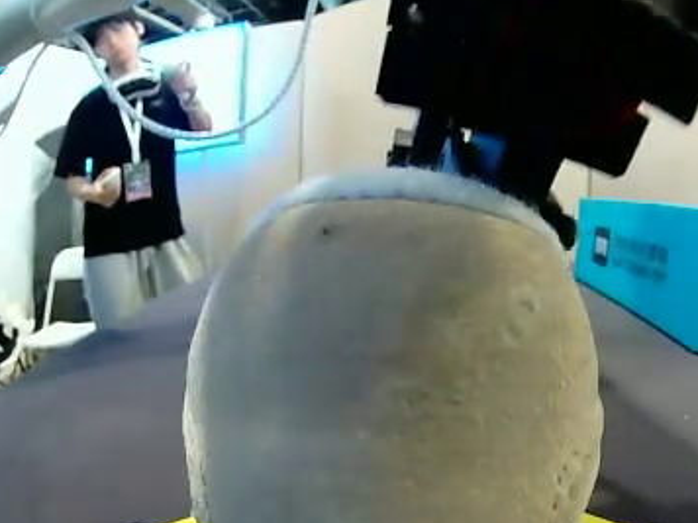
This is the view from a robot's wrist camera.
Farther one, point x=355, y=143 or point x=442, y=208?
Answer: Point x=355, y=143 is more distant.
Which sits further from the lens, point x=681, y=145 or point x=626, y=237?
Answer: Probably point x=681, y=145.
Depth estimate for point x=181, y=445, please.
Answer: 8 inches.
